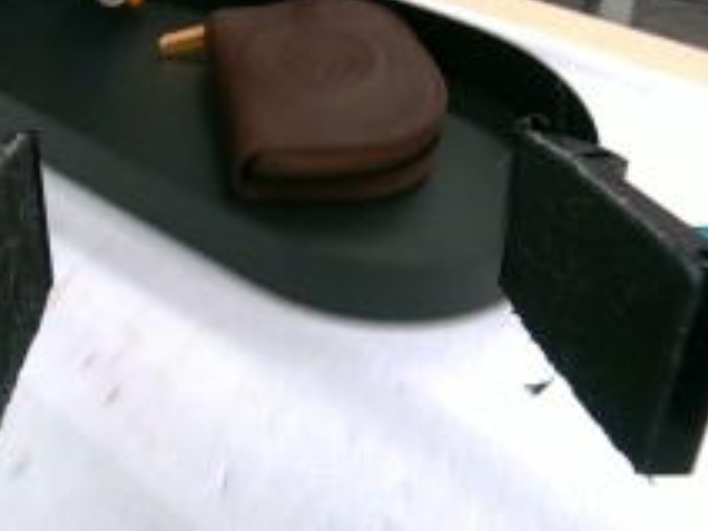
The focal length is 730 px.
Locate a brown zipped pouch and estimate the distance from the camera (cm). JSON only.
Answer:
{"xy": [325, 98], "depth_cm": 27.0}

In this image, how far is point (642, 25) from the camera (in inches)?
66.68

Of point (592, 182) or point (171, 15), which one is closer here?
point (592, 182)

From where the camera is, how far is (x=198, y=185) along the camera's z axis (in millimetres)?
272

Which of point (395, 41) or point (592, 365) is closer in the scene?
point (592, 365)

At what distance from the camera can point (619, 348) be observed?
90 millimetres

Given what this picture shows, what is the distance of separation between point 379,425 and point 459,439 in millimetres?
22

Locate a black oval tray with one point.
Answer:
(61, 105)

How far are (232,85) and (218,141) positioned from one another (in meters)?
0.026

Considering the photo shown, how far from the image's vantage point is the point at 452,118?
317 millimetres

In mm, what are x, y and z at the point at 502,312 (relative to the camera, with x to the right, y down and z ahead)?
(47, 15, 251)

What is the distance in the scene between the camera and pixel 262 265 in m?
0.233

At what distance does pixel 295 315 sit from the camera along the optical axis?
0.778 feet

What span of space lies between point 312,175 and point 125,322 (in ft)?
0.276

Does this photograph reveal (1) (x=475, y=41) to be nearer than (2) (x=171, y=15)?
Yes

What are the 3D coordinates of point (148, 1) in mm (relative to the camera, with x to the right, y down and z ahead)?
(-107, -138, 361)

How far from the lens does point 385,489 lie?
202 millimetres

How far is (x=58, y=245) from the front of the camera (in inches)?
9.54
